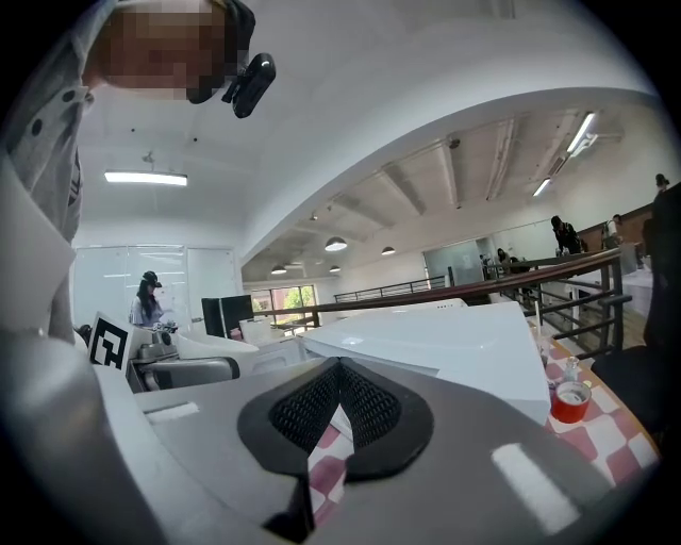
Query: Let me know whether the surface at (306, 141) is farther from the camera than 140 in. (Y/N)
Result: N
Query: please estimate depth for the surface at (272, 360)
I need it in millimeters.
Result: 332 mm
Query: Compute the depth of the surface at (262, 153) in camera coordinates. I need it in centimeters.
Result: 241.3 cm
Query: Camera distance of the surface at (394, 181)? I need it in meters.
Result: 3.794 m
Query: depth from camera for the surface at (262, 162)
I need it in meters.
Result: 2.556 m
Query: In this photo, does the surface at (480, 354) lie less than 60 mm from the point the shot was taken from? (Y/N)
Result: N
